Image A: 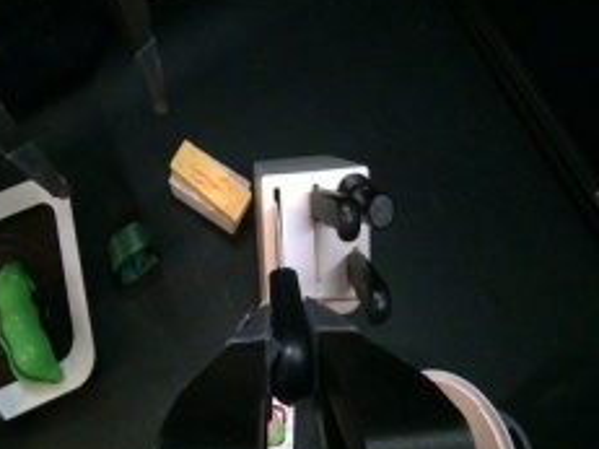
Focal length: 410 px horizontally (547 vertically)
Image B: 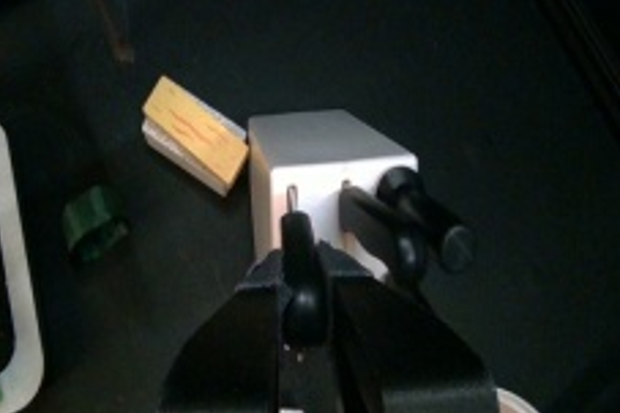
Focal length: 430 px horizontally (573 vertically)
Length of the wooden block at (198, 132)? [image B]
It comes to about 7.7 cm.

